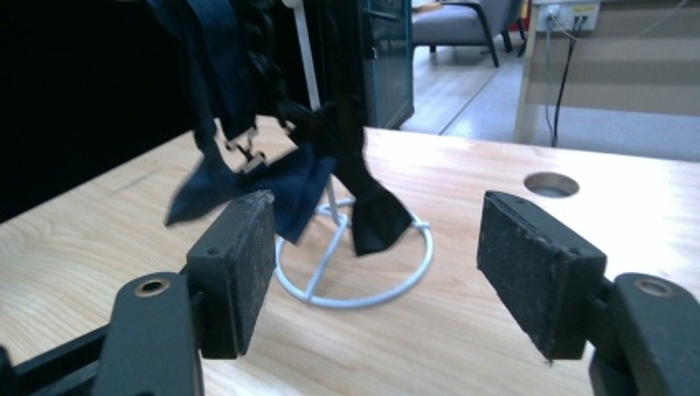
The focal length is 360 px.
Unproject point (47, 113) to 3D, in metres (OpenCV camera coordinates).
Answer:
(-0.711, -0.199, 0.838)

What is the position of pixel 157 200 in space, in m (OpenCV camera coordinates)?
(-0.227, 0.003, 0.425)

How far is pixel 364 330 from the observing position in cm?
24.2

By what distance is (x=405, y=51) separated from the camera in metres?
1.90

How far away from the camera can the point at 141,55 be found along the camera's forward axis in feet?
3.38

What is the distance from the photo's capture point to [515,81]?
101.58 inches

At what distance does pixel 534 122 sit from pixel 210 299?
163.3cm

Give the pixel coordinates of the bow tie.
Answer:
(289, 180)

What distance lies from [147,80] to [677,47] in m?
1.59

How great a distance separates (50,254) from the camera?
358mm

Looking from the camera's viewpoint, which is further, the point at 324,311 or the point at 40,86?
the point at 40,86

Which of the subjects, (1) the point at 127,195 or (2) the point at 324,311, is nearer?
(2) the point at 324,311

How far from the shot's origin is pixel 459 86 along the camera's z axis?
8.706 feet

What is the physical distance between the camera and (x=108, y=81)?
95.4cm

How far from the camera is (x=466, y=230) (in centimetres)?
31.6

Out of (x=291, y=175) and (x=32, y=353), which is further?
(x=32, y=353)

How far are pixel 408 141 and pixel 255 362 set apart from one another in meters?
0.33

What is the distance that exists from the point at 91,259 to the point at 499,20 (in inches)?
135.52
